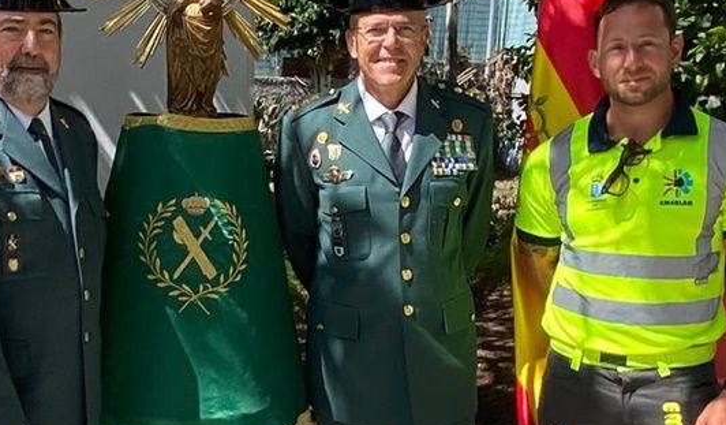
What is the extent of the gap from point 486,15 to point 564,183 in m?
19.1

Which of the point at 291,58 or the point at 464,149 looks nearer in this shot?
the point at 464,149

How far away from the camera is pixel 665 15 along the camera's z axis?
9.62ft

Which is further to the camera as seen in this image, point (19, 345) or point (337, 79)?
point (337, 79)

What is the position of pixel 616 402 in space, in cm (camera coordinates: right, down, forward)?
(65, 49, 294)

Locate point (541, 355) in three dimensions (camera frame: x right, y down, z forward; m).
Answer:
(0.53, 0.43, 3.42)

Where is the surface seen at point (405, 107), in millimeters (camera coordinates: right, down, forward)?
(113, -284, 3092)

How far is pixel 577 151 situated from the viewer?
3064 millimetres

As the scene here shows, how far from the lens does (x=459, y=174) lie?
3.05 metres

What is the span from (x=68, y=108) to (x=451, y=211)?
1.04 metres

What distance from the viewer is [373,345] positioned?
2967 mm

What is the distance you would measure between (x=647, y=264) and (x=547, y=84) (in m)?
1.05

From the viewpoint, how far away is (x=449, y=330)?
3017mm

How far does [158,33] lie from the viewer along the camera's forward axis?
291 cm

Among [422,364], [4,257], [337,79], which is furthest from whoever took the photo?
[337,79]

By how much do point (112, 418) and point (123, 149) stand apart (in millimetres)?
698

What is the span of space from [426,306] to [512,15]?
16.8 meters

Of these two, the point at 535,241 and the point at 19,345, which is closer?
the point at 19,345

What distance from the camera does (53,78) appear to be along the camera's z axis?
272 centimetres

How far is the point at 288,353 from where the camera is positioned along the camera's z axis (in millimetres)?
2978

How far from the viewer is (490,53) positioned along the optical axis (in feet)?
61.6

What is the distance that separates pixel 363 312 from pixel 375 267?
0.12 meters

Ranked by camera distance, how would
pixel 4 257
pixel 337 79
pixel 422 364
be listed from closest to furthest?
pixel 4 257, pixel 422 364, pixel 337 79
